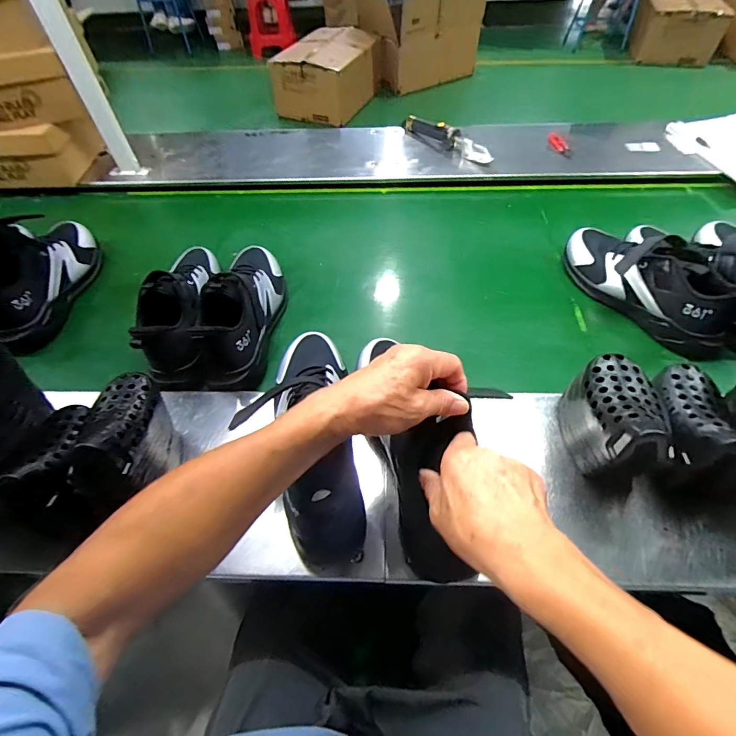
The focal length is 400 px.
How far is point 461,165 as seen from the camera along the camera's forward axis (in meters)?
0.936

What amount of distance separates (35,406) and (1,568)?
0.176m

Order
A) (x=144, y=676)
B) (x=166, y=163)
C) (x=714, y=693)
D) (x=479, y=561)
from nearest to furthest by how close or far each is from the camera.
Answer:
1. (x=714, y=693)
2. (x=479, y=561)
3. (x=144, y=676)
4. (x=166, y=163)

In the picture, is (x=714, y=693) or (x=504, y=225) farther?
(x=504, y=225)

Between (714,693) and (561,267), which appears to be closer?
(714,693)

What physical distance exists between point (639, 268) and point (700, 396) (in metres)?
0.268

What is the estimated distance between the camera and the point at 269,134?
1.043m

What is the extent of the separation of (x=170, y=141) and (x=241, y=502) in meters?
1.051

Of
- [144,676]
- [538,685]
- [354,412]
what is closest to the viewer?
[354,412]

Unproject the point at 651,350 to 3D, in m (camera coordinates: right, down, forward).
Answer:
(0.452, -0.027, 0.631)

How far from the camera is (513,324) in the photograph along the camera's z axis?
0.652 meters

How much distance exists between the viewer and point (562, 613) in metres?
0.231

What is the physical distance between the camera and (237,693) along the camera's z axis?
0.462 metres

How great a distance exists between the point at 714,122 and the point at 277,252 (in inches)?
42.47

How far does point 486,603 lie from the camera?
0.544m

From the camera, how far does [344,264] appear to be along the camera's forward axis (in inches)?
32.49

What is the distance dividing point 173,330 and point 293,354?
0.567 feet

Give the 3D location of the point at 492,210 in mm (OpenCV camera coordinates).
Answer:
(273, -344, 865)

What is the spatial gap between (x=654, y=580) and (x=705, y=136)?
1033 millimetres

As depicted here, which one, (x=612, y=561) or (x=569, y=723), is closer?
(x=612, y=561)

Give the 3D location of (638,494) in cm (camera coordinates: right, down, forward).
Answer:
(31.6, 14.8, 46.2)

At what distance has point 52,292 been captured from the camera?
0.676 metres

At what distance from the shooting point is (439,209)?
88.6 cm
